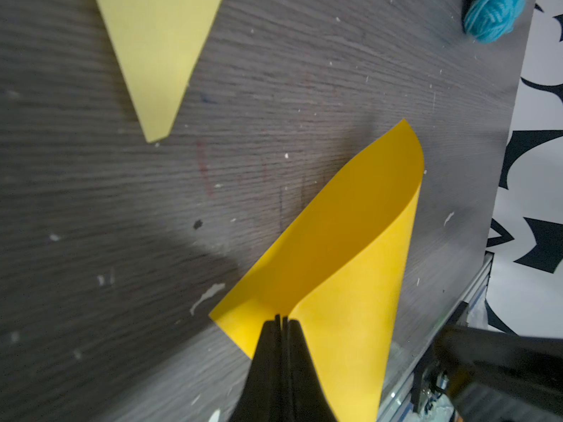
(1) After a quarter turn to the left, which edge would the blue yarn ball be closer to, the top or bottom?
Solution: top
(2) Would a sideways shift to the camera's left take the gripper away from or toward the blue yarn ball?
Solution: away from
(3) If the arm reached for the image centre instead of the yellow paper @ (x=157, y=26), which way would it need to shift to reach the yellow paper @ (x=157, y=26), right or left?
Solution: left
